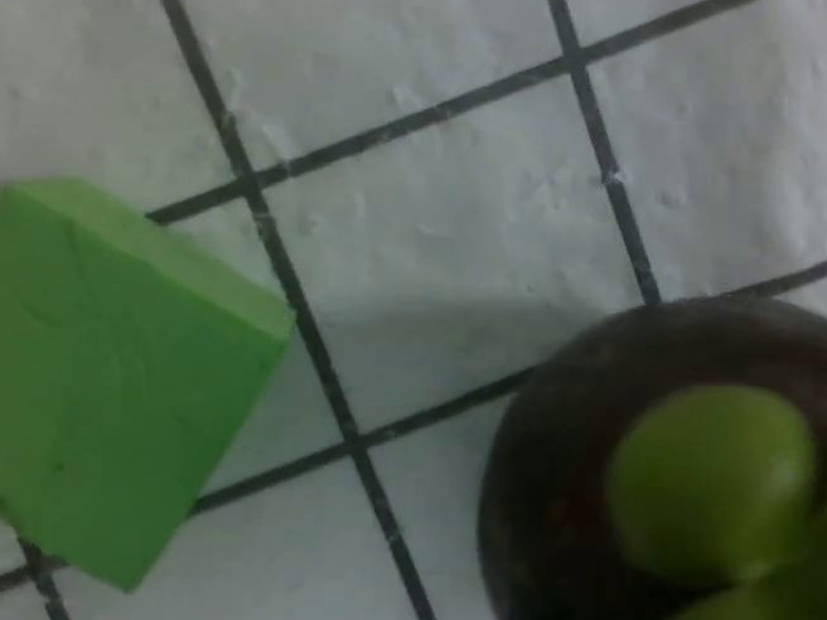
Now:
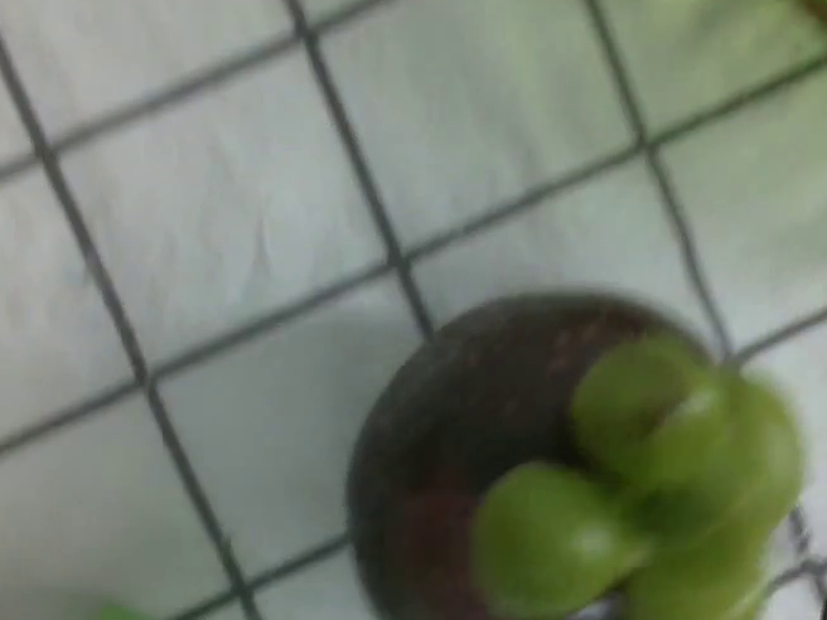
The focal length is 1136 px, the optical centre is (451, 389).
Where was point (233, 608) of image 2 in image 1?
[237, 202]
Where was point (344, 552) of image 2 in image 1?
[382, 142]
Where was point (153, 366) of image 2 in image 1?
out of view
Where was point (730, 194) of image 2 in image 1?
out of view
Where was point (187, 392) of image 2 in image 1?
out of view
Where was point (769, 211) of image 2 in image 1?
out of view
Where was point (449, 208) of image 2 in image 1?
out of view
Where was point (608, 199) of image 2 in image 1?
out of view
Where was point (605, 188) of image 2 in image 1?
out of view
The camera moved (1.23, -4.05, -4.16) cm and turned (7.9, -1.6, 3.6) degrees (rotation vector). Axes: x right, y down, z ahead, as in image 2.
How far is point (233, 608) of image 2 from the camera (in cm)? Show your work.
Same point in image 1: (237, 202)
Lens distortion: small
With the camera's turn undone = (237, 202) rotated by (-7.9, 1.6, -3.6) degrees = (266, 373)
Disparity in y = 373 − 608 = -235 px
Pixels from centre = 373 − 389 = -16 px
Depth = (focal length × move down − pixels from centre × move ahead) / disparity = (1136 × (-4.05) − (-16) × (-4.16)) / (-235) = (-4600.8 − 66.56) / (-235) = -4667.36 / (-235) = 19.9 cm
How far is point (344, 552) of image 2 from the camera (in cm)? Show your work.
Same point in image 1: (382, 142)
Lens distortion: small
With the camera's turn undone = (382, 142) rotated by (-7.9, 1.6, -3.6) degrees = (405, 306)
Disparity in y = 306 − 552 = -246 px
Pixels from centre = 306 − 389 = -83 px
Depth = (focal length × move down − pixels from centre × move ahead) / disparity = (1136 × (-4.05) − (-83) × (-4.16)) / (-246) = (-4600.8 − 345.28) / (-246) = -4946.08 / (-246) = 20.1 cm
